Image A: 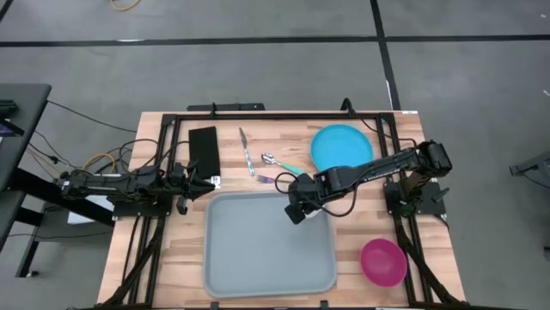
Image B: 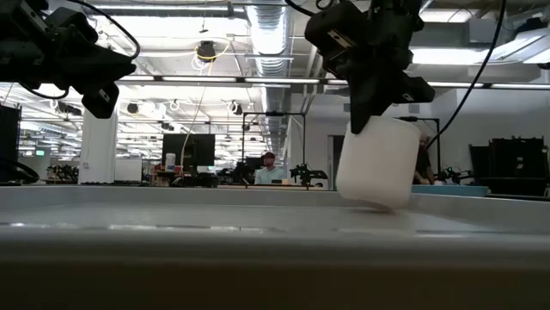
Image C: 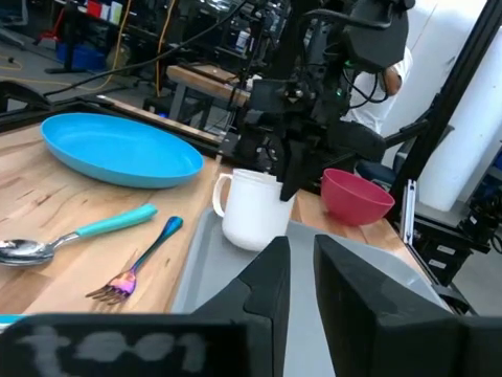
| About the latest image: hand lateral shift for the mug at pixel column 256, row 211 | left by 3.4 centimetres |
